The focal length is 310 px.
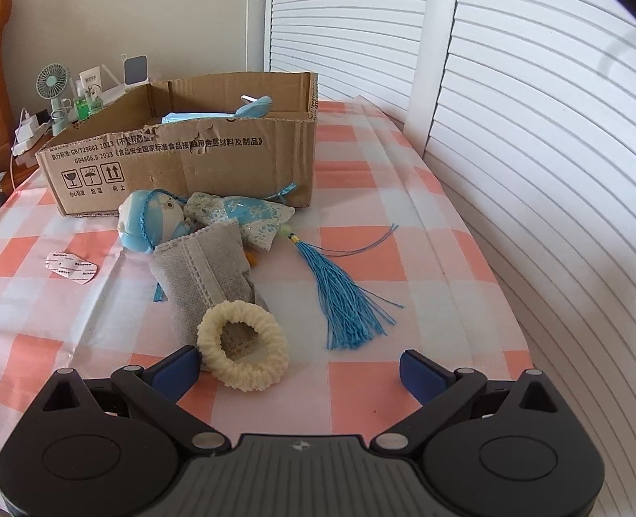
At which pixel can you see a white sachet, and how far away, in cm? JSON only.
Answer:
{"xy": [72, 266], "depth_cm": 18.9}

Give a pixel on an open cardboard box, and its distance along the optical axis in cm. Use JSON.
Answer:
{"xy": [186, 163], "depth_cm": 21.0}

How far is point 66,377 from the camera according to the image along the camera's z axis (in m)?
0.07

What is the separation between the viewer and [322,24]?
0.57 metres

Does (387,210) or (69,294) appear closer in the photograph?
(69,294)

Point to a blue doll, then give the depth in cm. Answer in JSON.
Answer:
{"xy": [153, 222], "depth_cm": 18.1}

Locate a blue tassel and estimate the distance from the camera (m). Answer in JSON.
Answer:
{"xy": [341, 289], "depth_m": 0.185}

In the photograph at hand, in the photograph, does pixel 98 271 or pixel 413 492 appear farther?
pixel 98 271

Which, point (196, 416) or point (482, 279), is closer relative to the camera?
point (196, 416)

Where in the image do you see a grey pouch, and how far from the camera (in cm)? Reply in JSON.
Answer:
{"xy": [205, 272], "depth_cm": 16.8}

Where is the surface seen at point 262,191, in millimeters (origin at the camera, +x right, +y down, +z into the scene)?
(-42, -51, 230)

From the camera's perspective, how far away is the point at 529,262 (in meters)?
0.30

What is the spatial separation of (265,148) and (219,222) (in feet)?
0.20

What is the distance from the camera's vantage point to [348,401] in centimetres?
14.0

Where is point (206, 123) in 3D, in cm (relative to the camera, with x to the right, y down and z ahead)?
(-7.4, -9.4, 19.0)

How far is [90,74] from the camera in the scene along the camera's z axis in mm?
499

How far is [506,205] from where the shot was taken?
31.2cm

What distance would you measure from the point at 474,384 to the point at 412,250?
153mm

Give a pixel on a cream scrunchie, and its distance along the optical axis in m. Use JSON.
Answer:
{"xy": [245, 347], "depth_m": 0.146}

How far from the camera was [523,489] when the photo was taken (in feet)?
0.11

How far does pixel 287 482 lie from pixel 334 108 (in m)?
0.49

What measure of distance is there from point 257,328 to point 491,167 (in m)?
0.32

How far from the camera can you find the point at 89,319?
15.9cm
